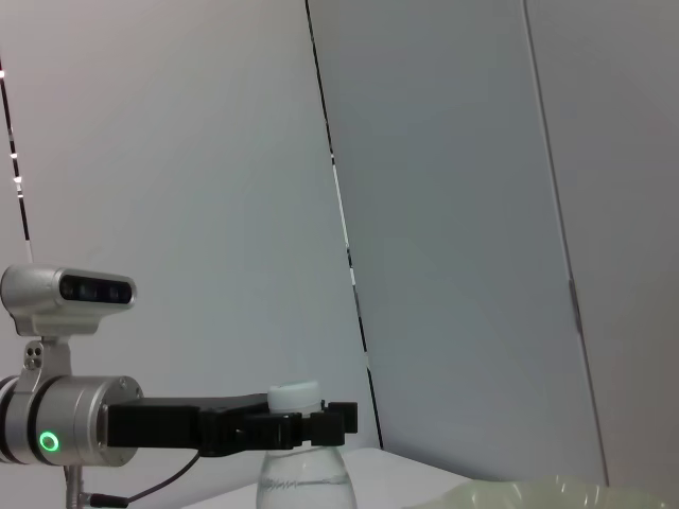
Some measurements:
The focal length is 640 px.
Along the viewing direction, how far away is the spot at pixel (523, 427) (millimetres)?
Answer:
649 mm
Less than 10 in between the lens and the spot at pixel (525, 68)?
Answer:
no
